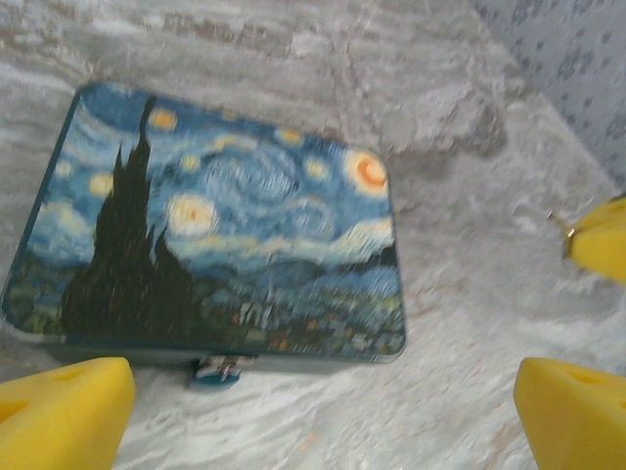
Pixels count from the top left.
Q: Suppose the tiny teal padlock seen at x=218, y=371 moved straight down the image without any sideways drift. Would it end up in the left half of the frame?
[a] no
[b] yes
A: b
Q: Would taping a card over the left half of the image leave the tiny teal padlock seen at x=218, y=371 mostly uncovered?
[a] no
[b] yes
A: a
